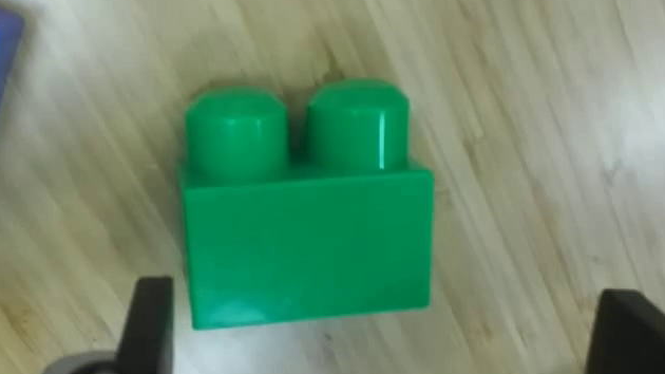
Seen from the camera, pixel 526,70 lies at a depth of 22.5 centimeters.
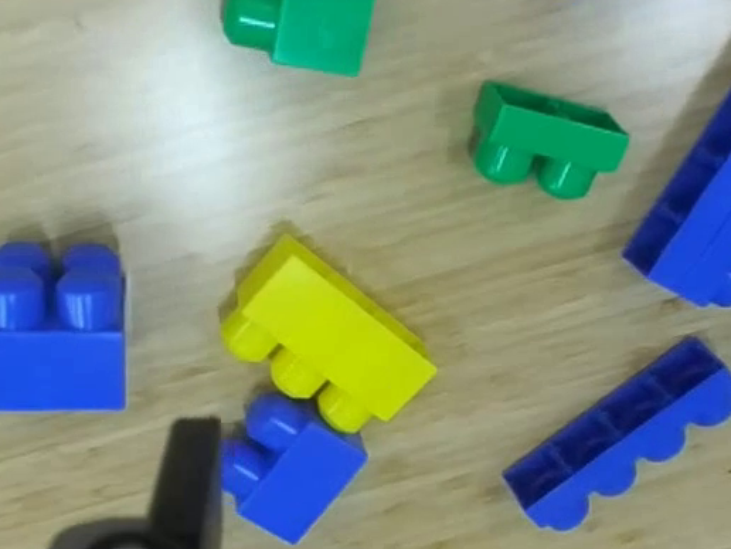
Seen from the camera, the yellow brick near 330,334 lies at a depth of 48.8 centimeters.
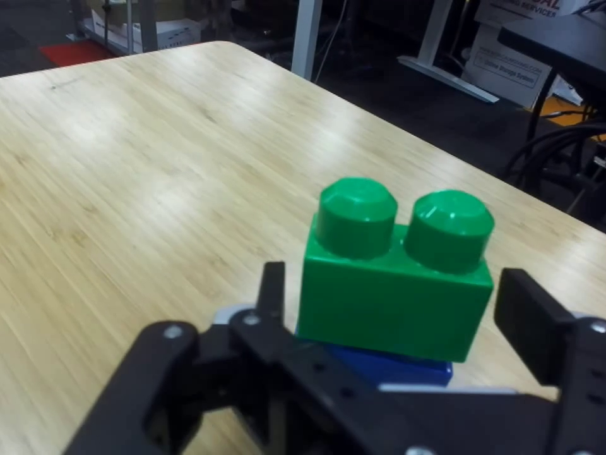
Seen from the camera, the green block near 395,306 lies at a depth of 14.3 centimeters.
